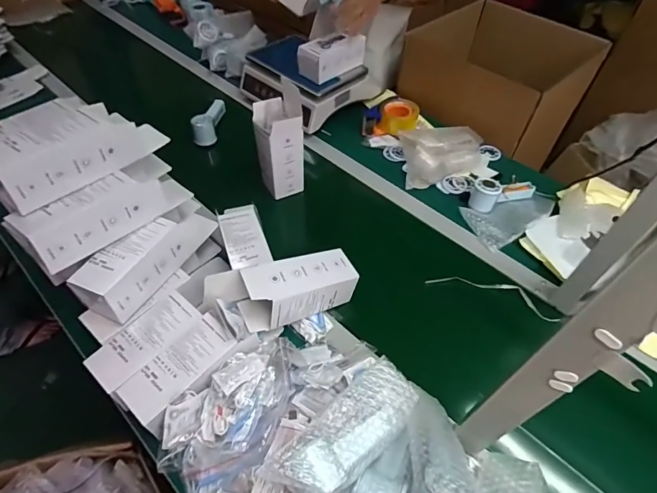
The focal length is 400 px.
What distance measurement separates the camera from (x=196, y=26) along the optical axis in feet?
3.803

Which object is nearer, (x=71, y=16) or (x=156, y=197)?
(x=156, y=197)

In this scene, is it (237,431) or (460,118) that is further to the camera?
(460,118)

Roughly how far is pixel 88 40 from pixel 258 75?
87.3 cm

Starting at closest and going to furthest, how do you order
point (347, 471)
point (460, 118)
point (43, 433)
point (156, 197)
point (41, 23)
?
point (347, 471), point (156, 197), point (460, 118), point (41, 23), point (43, 433)

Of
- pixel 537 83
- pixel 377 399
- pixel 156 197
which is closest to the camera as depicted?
pixel 377 399

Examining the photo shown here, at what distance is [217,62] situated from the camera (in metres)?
1.188

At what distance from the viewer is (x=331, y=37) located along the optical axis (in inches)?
38.61

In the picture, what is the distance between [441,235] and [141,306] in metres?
0.578

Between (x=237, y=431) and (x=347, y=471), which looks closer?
(x=347, y=471)

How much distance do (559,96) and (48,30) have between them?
1.663 m

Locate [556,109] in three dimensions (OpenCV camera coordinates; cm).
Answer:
(64.6, -38.8, 113.2)

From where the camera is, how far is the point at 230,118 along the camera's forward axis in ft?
3.616

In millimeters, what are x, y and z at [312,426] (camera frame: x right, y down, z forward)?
(-20, 221, 490)

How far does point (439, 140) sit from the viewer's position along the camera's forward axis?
971 millimetres

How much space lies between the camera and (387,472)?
0.508m

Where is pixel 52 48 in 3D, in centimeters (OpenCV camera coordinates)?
(-98.4, -70.5, 142.2)

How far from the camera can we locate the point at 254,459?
520 millimetres

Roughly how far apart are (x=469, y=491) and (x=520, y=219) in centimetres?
56.6

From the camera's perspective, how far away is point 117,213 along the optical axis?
60.4cm

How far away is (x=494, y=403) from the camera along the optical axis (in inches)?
16.67

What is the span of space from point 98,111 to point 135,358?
38.7cm

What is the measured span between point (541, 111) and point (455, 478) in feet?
3.309
